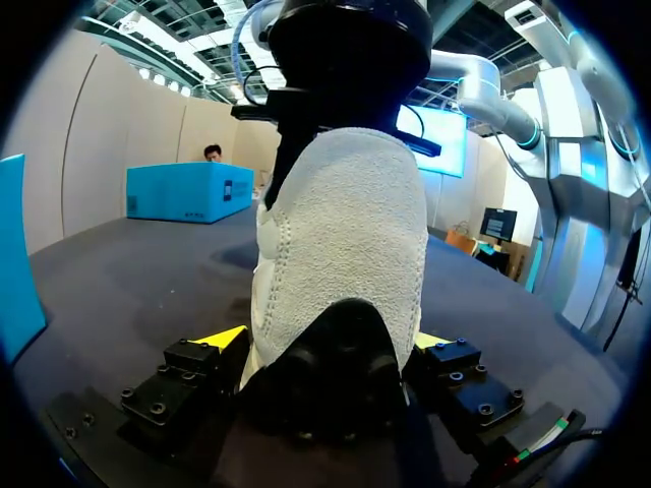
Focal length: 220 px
### what is distance between the spot at pixel (351, 283) and the spot at pixel (160, 236)
Give it in cm.
The distance is about 39.5 cm.

### Depth comparison between the spot at pixel (453, 318) and the spot at pixel (345, 143): which is farther?
That would be the spot at pixel (453, 318).

### Judging from the image, how far is the spot at pixel (449, 139) from the spot at pixel (345, 143), in cm?
About 211.4 cm.

